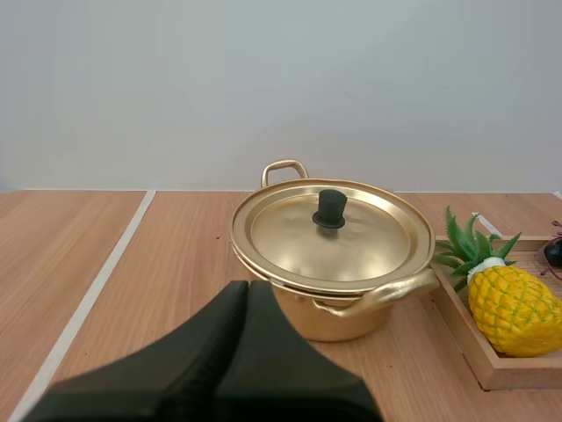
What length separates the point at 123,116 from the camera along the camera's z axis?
17.01 inches

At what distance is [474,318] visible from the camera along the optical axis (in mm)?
264

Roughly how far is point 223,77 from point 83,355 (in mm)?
324

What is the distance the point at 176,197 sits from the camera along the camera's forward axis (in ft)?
1.559

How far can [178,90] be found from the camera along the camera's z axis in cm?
42.0

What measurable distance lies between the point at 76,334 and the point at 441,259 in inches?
12.83

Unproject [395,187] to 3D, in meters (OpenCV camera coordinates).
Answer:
(0.162, -0.033, 0.510)

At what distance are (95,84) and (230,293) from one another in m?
0.409

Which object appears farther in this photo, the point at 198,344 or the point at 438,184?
the point at 438,184

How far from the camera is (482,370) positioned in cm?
24.5

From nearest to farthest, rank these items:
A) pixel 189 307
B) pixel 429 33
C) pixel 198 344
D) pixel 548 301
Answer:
1. pixel 198 344
2. pixel 548 301
3. pixel 189 307
4. pixel 429 33

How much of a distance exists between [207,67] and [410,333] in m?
0.361

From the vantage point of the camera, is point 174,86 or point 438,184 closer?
point 174,86

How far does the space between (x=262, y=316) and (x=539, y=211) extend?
1.741 feet

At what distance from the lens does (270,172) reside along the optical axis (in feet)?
1.593

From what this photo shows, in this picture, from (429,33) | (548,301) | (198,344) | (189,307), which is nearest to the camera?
(198,344)

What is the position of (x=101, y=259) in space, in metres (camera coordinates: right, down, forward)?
(-0.194, 0.052, 0.353)

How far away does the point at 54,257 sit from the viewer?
35.5cm

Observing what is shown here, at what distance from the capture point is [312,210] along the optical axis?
0.309 meters

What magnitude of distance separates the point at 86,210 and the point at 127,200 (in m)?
0.050

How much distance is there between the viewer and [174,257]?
0.362m

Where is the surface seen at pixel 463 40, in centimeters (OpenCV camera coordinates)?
(21.2, -20.4, 40.7)
